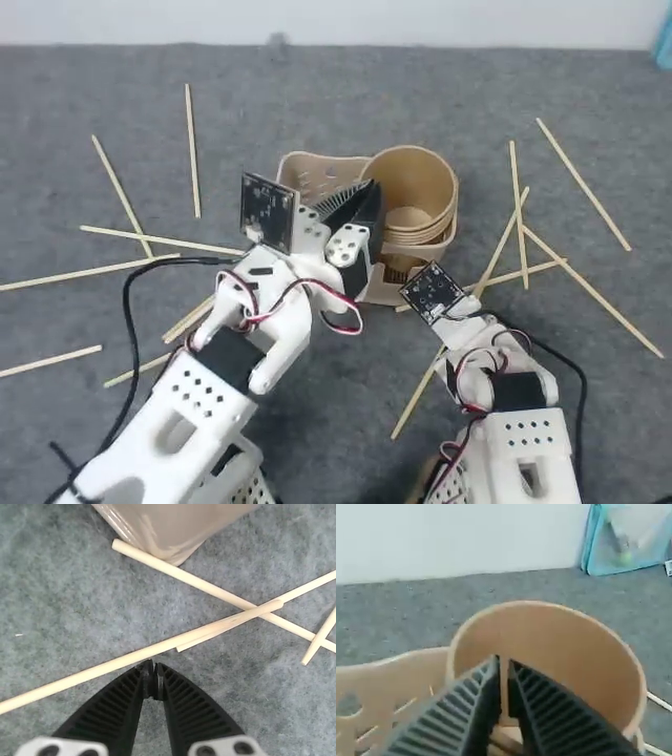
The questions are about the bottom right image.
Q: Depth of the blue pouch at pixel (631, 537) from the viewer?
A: The blue pouch at pixel (631, 537) is at a depth of 627 mm.
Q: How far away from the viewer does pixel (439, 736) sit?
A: Pixel (439, 736) sits 94 mm from the camera.
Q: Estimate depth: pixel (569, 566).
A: Seen from the camera, pixel (569, 566) lies at a depth of 632 mm.
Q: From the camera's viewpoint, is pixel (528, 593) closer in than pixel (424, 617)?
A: Nope.
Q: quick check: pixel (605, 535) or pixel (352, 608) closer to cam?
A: Of pixel (605, 535) and pixel (352, 608), the shallower in depth is pixel (352, 608).
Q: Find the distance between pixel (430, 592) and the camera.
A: The depth of pixel (430, 592) is 462 mm.
